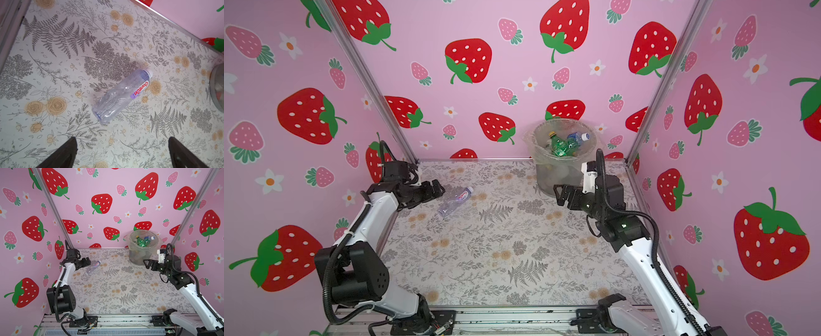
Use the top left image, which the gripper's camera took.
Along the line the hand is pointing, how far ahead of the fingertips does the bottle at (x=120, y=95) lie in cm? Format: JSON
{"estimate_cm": 12.6}

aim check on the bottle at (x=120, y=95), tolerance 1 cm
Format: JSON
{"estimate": false}

